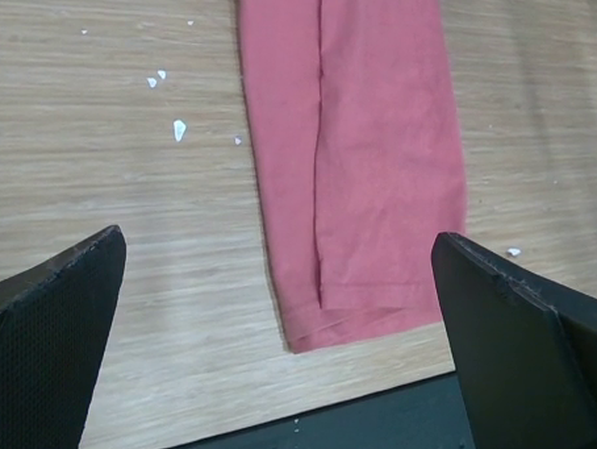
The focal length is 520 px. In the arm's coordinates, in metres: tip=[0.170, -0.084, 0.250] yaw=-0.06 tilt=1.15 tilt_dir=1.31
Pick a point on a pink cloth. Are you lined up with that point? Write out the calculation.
Pink cloth: pixel (355, 131)
Spot straight below the gripper: (149, 275)
Offset right in the image ≈ 0.171 m
Offset up in the image ≈ 0.127 m
Image right, in the arm's axes = (cos(yaw), sin(yaw)) = (cos(-0.06), sin(-0.06)) = (0.998, -0.060)
Image up, in the arm's axes = (-sin(yaw), cos(yaw)) = (0.060, 0.998)
Move = offset right × image right + offset up × image up = 0.171 × (0.998, -0.060) + 0.127 × (0.060, 0.998) = (0.178, 0.116) m
Target = tip + move = (0.170, -0.084) + (0.178, 0.116) = (0.348, 0.032) m
Length of the move = √(0.178² + 0.116²) = 0.212 m
Lined up (within 0.02 m)? 0.212 ≥ 0.02, so no
